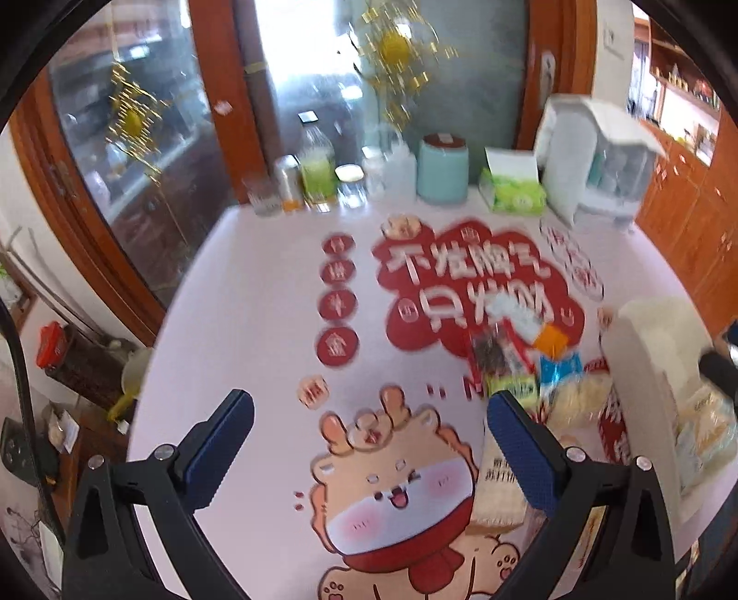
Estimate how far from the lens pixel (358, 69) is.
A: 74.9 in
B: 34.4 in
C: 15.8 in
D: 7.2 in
C
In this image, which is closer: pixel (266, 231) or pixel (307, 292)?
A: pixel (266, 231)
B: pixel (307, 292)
B
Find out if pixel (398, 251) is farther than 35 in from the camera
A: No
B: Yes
A
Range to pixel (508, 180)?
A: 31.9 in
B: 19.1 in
B
